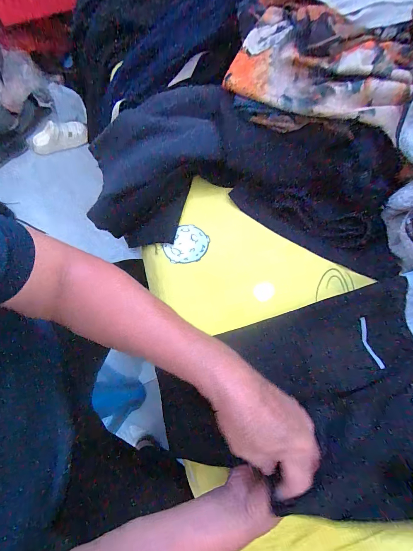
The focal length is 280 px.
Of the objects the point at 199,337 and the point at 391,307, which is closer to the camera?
the point at 199,337

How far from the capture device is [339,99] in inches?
19.06

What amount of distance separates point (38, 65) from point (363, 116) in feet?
4.92

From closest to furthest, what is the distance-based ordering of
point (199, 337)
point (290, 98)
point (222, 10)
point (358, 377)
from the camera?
1. point (199, 337)
2. point (358, 377)
3. point (290, 98)
4. point (222, 10)

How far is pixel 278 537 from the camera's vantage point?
0.36 m

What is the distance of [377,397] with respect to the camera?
430 mm

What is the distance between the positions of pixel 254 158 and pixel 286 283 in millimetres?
225

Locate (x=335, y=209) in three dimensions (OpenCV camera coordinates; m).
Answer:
(0.209, -0.100, 0.535)

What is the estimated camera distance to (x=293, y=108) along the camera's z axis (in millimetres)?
500

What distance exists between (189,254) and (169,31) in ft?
2.17

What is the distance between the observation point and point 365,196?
0.52 meters

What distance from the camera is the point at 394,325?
1.538ft

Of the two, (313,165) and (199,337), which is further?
(313,165)

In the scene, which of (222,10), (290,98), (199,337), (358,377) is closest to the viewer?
(199,337)

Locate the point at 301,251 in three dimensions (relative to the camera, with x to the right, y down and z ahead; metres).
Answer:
(0.154, -0.030, 0.522)

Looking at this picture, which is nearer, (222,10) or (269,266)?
(269,266)

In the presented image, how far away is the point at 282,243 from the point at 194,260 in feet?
0.52

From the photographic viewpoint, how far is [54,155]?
1339mm

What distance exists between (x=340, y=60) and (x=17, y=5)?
1.49 meters

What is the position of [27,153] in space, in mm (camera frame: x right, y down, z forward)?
(-866, -556, 1306)

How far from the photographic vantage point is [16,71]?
1.29 m

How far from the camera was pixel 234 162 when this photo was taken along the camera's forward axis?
55.4cm

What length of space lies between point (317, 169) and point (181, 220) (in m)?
0.24
